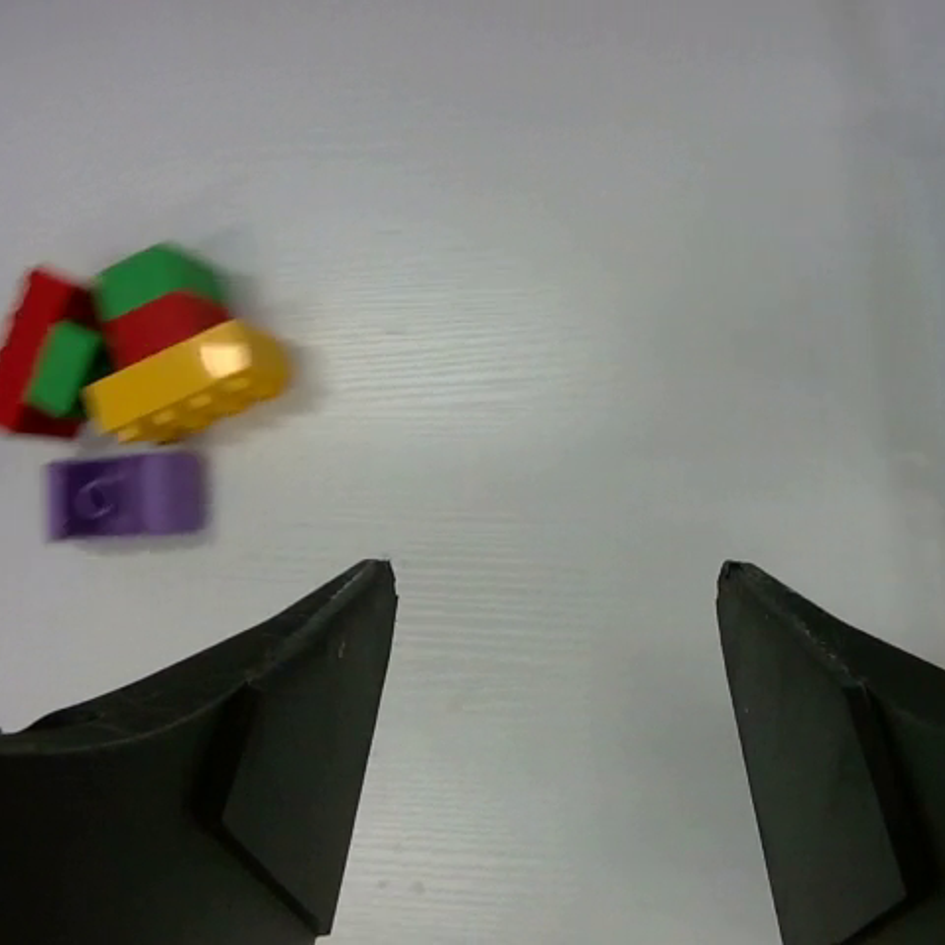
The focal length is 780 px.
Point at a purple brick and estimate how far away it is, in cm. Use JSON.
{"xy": [150, 493], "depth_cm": 29.0}
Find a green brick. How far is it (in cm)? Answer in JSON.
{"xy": [158, 270], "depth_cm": 28.1}
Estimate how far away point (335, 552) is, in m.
0.29
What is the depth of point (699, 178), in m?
0.27
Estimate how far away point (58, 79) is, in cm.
31.8
